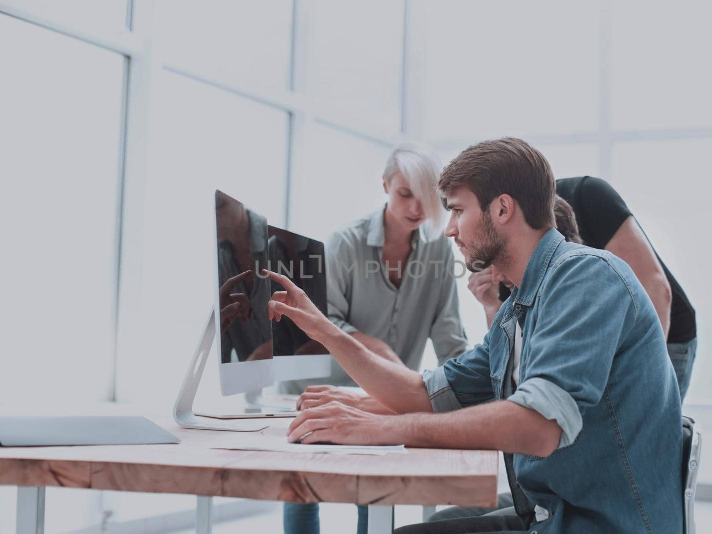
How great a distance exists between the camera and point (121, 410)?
181 cm

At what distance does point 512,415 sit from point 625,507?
9.6 inches

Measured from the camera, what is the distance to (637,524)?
1.11 metres

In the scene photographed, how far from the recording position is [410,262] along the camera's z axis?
2694 millimetres

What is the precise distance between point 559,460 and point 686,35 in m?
3.88

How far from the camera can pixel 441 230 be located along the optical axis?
2710 millimetres

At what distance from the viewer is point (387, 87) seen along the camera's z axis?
470 cm

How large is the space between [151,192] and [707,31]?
3.28 m

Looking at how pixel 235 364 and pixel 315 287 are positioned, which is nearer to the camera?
pixel 235 364

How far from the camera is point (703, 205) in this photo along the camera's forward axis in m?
4.22

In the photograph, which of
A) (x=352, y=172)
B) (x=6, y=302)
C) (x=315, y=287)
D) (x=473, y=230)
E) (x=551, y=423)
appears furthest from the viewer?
(x=352, y=172)

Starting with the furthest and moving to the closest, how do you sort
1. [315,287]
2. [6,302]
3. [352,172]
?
[352,172] > [6,302] > [315,287]

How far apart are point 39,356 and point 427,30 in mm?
3326

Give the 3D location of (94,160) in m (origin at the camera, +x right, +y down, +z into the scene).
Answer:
(-1.02, -0.42, 2.90)

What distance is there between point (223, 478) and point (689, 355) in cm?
182

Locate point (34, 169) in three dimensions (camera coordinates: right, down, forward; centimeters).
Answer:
(-116, -35, 267)

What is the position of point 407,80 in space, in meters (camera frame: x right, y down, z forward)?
(0.34, -1.23, 4.85)

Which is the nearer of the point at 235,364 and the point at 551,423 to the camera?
the point at 551,423

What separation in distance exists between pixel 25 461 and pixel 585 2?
4404 mm

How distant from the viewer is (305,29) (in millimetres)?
3863

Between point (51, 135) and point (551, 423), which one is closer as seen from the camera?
point (551, 423)

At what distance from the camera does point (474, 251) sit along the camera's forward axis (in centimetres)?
139

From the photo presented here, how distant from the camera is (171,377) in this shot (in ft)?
10.4
